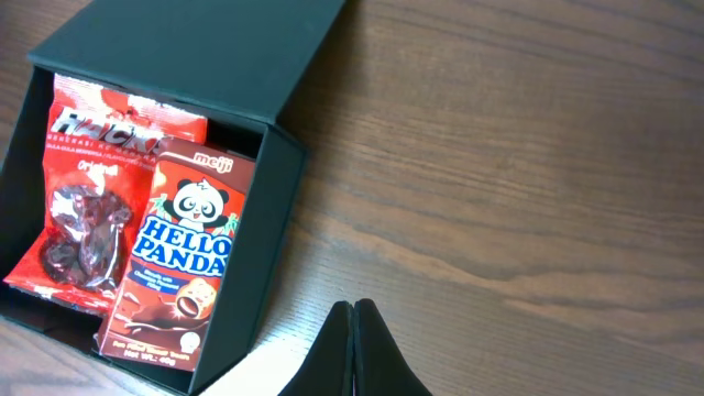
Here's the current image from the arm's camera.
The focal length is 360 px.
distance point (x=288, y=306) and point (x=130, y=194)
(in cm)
14.6

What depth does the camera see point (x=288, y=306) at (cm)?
29.3

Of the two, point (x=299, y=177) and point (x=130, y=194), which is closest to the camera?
point (x=130, y=194)

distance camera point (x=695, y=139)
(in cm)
25.2

